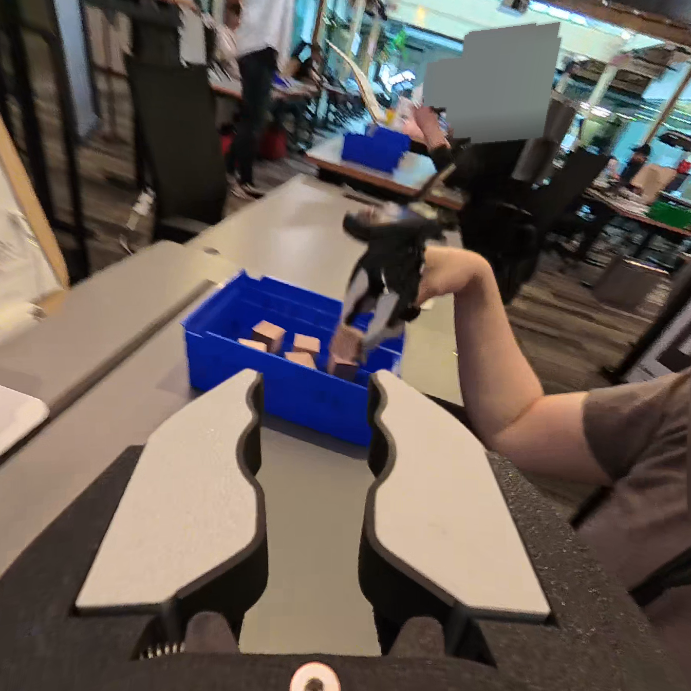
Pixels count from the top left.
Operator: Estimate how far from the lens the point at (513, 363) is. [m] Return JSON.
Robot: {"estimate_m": 0.563}
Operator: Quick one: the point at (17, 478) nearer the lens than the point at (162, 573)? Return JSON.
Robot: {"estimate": false}
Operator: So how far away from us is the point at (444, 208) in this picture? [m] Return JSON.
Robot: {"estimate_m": 2.010}
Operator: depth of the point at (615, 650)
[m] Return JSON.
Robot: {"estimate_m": 0.055}
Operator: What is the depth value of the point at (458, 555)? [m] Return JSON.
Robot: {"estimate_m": 0.068}
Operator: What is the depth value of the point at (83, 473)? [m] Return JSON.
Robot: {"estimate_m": 0.400}
